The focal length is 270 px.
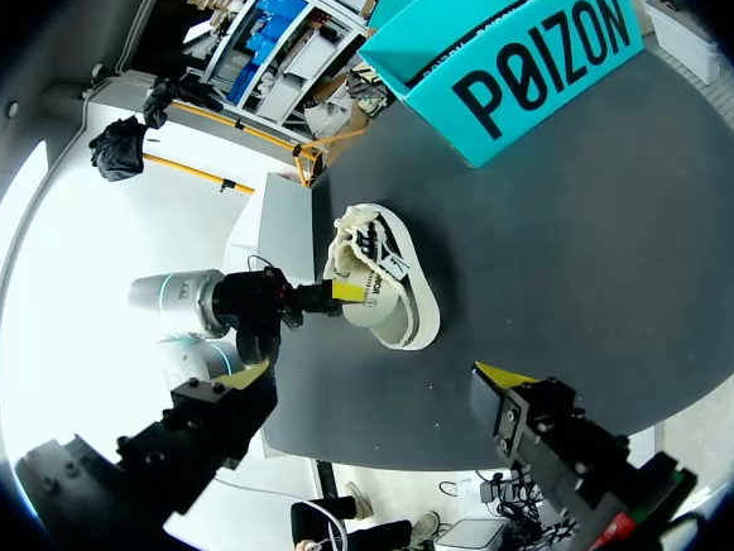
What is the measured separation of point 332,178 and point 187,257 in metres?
1.480

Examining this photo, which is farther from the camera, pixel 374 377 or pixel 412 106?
pixel 374 377

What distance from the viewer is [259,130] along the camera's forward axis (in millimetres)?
1795

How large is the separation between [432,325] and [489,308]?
2.72 inches

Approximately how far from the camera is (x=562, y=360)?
200mm

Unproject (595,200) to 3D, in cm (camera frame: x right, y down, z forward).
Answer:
(24.2, -8.0, 19.5)

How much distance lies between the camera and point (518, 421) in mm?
62

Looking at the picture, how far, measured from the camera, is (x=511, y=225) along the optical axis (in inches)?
10.78

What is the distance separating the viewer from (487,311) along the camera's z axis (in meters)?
0.279

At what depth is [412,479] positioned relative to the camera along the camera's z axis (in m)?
1.063

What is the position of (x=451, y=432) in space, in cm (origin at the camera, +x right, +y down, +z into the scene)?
(10.1, 19.1, 27.1)

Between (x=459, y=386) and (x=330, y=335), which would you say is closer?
(x=459, y=386)

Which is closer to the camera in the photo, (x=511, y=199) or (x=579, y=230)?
(x=579, y=230)

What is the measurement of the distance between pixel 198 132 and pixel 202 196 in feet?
1.875

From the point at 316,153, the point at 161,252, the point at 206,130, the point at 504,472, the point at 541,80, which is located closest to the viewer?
the point at 541,80

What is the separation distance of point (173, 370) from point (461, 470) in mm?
409

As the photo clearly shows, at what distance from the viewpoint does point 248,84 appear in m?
1.666

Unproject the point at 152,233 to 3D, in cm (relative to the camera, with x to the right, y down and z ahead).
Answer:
(-150.0, -29.4, 139.0)

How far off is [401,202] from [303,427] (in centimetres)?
50.5

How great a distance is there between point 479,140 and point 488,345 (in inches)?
9.71

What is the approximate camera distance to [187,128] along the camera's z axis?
1550mm

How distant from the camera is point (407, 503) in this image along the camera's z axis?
1028 millimetres

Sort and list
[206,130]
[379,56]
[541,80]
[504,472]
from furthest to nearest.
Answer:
[206,130], [504,472], [379,56], [541,80]
